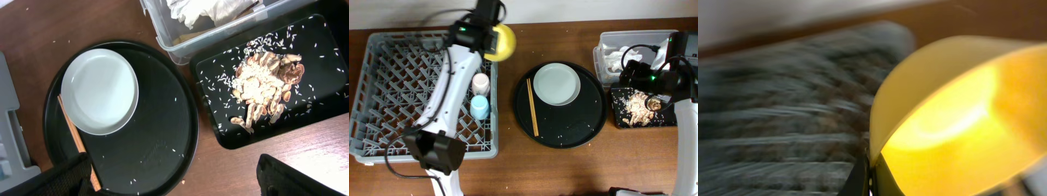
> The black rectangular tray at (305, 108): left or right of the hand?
right
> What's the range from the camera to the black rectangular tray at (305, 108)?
about 12.7 inches
